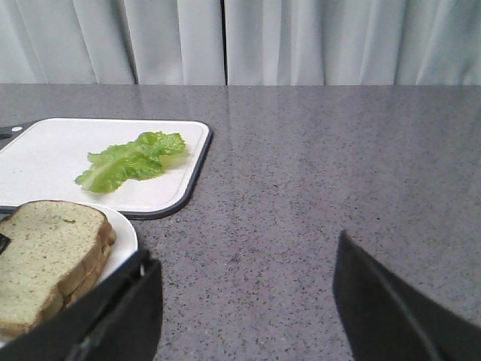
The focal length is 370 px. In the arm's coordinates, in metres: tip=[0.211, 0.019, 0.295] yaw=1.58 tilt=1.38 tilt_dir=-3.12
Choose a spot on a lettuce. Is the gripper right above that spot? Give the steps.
Lettuce: pixel (134, 159)
Going straight down, the gripper lands: below the picture
Error right in the picture ≈ -0.155 m
Error up in the picture ≈ 0.349 m
Picture right, in the arm's axes = (cos(yaw), sin(yaw)) = (cos(1.58), sin(1.58)) = (-0.009, 1.000)
Picture up, in the arm's axes = (-sin(yaw), cos(yaw)) = (-1.000, -0.009)
Move = error right · picture right + error up · picture up = -0.155 · (-0.009, 1.000) + 0.349 · (-1.000, -0.009) = (-0.348, -0.158) m
Target = tip + move = (0.211, 0.019) + (-0.348, -0.158) = (-0.137, -0.139) m
Length of the move = √((-0.348)² + (-0.158)²) = 0.382 m
Lined up (within 0.02 m)? 0.382 ≥ 0.02, so no
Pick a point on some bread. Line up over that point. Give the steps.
Bread: pixel (54, 259)
Going straight down, the gripper lands: below the picture
Error right in the picture ≈ -0.173 m
Error up in the picture ≈ 0.153 m
Picture right, in the arm's axes = (cos(yaw), sin(yaw)) = (cos(1.58), sin(1.58)) = (-0.009, 1.000)
Picture up, in the arm's axes = (-sin(yaw), cos(yaw)) = (-1.000, -0.009)
Move = error right · picture right + error up · picture up = -0.173 · (-0.009, 1.000) + 0.153 · (-1.000, -0.009) = (-0.151, -0.174) m
Target = tip + move = (0.211, 0.019) + (-0.151, -0.174) = (0.060, -0.155) m
Length of the move = √((-0.151)² + (-0.174)²) = 0.230 m
Lined up already (within 0.02 m)? 0.230 ≥ 0.02, so no
